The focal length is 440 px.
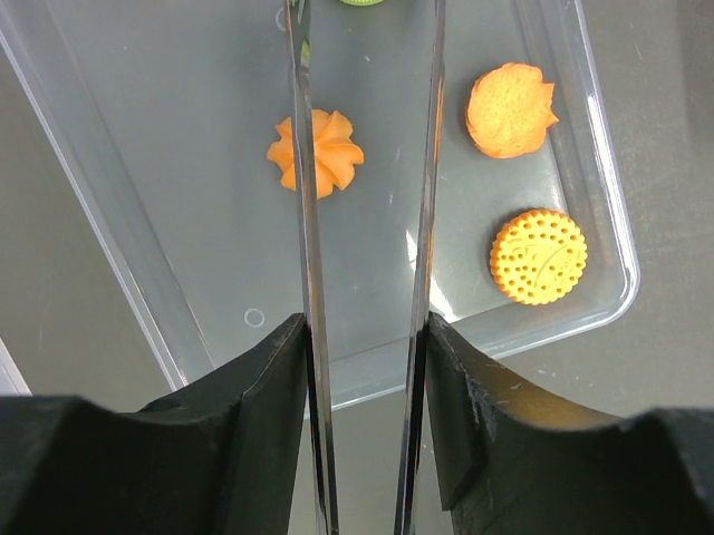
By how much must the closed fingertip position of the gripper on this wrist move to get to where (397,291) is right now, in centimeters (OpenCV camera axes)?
(1.8, -0.7, 8.2)

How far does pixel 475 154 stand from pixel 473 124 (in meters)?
0.02

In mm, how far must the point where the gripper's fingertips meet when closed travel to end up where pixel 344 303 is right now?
85

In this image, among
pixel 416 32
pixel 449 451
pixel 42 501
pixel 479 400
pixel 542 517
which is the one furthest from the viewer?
pixel 416 32

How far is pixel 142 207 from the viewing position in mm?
224

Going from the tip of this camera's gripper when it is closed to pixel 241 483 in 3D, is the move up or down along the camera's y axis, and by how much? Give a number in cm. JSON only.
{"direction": "down", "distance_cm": 1.6}

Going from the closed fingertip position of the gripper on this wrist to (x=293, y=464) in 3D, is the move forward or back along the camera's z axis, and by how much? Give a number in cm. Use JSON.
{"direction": "back", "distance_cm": 2.9}

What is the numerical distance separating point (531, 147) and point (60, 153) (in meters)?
0.23

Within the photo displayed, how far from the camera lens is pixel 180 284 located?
0.763 feet

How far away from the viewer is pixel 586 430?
0.04 m

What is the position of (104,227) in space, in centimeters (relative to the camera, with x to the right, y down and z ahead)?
(-13.2, -2.1, 22.1)

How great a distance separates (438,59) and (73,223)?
204 millimetres

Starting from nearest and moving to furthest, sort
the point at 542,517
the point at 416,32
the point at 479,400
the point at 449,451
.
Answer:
1. the point at 542,517
2. the point at 479,400
3. the point at 449,451
4. the point at 416,32

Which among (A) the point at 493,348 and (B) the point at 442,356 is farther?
(A) the point at 493,348

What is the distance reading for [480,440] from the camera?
0.07m

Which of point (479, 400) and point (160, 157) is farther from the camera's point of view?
point (160, 157)

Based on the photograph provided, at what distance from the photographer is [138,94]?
212mm

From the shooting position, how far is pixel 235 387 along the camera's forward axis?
8.5cm

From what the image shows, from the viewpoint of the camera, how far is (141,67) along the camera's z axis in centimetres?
20.9

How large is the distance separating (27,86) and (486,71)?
0.715 ft

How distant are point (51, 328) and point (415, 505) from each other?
0.740 feet

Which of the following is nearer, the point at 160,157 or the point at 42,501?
the point at 42,501

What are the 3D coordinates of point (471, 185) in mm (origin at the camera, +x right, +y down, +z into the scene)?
(54, -41, 218)

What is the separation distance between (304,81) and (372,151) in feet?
0.15

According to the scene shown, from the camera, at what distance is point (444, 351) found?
0.11m

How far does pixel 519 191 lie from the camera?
21.8 cm

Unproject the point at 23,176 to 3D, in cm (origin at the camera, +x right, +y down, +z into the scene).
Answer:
(-17.4, -4.7, 22.1)
